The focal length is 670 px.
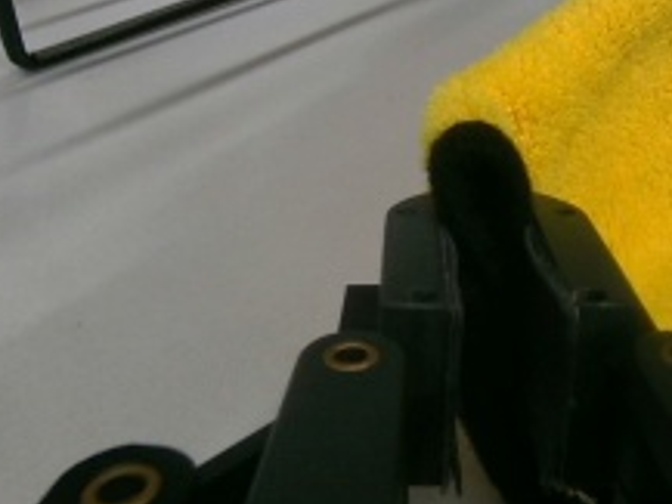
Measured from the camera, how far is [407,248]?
0.290ft

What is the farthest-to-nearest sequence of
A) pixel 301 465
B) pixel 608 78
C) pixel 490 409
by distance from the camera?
pixel 608 78 → pixel 490 409 → pixel 301 465

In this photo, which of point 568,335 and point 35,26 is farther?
point 35,26

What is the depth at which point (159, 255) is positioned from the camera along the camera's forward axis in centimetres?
15.6

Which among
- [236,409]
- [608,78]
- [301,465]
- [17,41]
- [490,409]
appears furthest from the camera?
[17,41]

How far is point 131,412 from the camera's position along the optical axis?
13.7 cm

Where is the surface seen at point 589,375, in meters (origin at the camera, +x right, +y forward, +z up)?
(0.028, 0.072, -0.014)

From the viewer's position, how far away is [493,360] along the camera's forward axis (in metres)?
0.090

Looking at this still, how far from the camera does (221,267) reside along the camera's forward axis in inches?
6.19

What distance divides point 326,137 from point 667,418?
0.451 feet

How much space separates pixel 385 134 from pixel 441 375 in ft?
0.390

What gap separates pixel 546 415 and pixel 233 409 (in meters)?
0.077

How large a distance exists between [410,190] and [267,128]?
42 mm

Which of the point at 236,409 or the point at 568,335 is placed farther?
the point at 236,409

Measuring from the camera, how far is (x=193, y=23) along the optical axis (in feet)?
0.644

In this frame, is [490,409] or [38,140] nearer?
[490,409]

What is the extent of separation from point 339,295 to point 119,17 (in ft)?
0.337

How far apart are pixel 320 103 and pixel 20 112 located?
75 millimetres

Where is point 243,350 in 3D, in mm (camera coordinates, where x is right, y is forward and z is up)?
(-19, 148, -21)

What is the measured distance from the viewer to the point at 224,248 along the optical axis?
160 mm

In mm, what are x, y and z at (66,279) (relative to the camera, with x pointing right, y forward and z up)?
(-56, 149, -6)

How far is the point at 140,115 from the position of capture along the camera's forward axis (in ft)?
0.574

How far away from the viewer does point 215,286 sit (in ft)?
0.508
